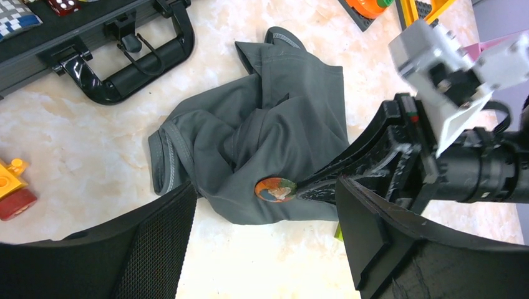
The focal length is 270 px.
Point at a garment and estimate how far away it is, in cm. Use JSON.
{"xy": [257, 130], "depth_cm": 27.8}
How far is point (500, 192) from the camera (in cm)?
19.6
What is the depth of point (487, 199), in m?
0.20
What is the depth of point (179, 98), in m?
0.32
